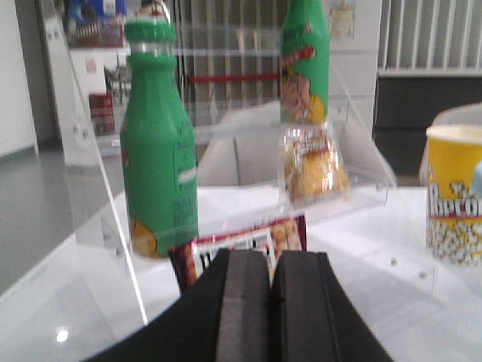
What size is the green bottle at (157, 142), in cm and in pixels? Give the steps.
True size ~ 20.0 cm
Endpoints: (147, 20), (167, 254)
Size in pixels = sqrt((167 - 147)**2 + (254 - 20)**2) = 235 px
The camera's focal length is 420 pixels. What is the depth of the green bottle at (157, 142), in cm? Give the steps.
Distance = focal length * true size / size in pixels = 420 * 20.0 / 235 = 35.7 cm
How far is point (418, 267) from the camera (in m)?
0.59
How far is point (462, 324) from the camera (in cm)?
45.7
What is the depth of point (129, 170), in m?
0.37
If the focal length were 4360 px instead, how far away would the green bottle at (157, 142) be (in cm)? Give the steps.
Distance = focal length * true size / size in pixels = 4360 * 20.0 / 235 = 371.1 cm
